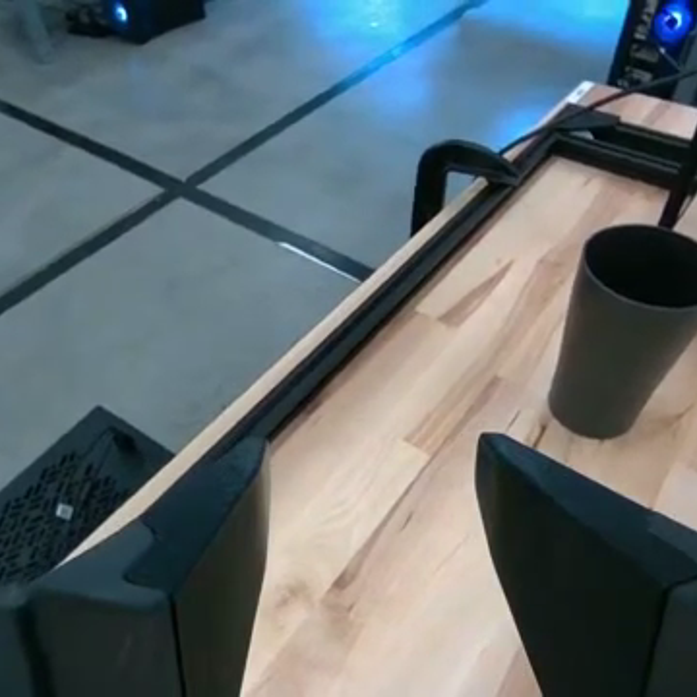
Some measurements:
In which horizontal direction must the black cup be translated to be centred in the frame?
left

Based on the image, is the black cup less than 39 millimetres across? (Y/N)
N

